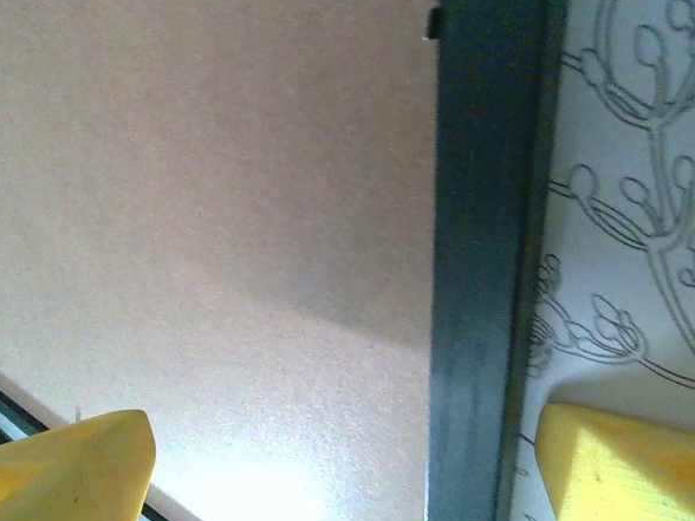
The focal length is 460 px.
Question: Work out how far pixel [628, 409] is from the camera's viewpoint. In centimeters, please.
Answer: 8.5 centimeters.

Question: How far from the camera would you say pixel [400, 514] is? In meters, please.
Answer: 0.128 meters.

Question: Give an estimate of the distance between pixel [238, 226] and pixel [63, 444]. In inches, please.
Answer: 2.6 inches.

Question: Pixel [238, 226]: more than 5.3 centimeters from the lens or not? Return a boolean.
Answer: True

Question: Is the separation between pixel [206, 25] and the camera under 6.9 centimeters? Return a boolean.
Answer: False

